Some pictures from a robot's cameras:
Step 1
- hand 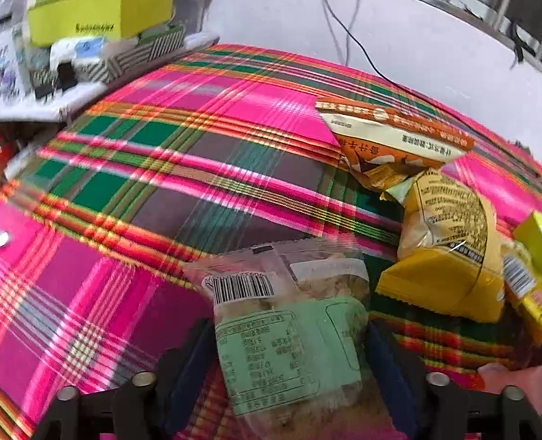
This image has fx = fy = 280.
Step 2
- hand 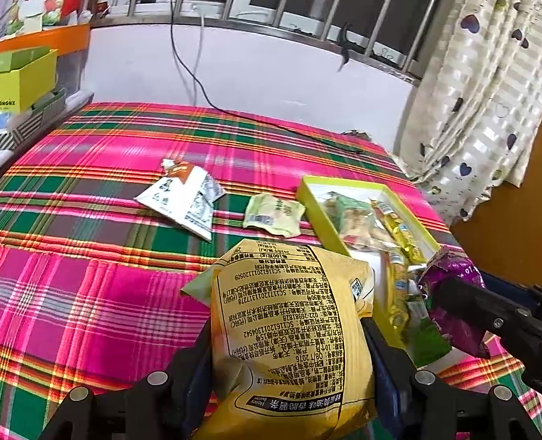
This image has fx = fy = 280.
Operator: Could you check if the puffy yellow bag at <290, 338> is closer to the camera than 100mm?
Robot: yes
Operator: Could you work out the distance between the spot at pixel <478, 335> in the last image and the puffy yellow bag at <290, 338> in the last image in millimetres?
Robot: 106mm
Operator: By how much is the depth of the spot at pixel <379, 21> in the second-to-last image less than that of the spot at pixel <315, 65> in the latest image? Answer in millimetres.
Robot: 230mm
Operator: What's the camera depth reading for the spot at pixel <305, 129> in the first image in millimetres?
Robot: 252mm
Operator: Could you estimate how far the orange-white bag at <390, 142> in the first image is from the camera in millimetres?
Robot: 142mm
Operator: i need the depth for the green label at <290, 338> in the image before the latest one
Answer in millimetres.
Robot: 91mm
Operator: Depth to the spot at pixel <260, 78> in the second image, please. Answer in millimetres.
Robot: 734mm
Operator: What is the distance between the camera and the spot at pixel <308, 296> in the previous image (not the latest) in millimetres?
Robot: 104mm
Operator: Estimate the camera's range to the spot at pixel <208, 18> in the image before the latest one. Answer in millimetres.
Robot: 592mm
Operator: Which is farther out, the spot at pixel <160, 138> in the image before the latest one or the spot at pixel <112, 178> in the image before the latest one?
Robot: the spot at pixel <160, 138> in the image before the latest one
